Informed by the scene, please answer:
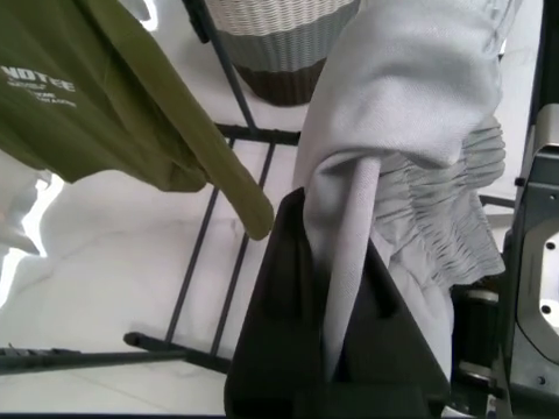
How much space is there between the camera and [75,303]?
1193 mm

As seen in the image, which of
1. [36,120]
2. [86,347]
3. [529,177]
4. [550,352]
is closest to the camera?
[550,352]

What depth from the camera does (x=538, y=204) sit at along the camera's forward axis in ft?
1.261

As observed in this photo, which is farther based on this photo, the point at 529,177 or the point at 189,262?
the point at 189,262

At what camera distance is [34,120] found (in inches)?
20.31

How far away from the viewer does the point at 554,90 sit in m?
0.402

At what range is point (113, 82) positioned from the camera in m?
0.394

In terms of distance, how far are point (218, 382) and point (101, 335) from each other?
397 millimetres

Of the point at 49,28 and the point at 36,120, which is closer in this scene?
the point at 49,28

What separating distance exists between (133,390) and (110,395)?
0.239ft

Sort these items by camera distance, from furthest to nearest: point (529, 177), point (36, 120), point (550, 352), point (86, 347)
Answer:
point (86, 347) → point (36, 120) → point (529, 177) → point (550, 352)

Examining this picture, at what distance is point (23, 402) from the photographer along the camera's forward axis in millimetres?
1108

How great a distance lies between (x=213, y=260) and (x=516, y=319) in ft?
2.995

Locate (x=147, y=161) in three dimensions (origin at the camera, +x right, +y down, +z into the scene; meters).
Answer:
(-0.198, -0.073, 0.569)

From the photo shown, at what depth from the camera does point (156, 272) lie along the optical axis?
3.866 ft

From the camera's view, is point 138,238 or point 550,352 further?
point 138,238

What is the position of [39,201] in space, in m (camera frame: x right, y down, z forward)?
(-0.844, -0.026, 1.319)

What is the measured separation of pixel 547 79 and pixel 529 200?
13.9cm

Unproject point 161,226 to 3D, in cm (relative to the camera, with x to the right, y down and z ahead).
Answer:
(-38.5, 5.6, 123.7)

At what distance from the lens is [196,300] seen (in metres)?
1.120

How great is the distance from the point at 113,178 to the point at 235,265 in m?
0.565

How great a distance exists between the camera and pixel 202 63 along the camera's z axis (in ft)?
4.817

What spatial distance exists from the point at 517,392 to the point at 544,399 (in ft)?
0.065
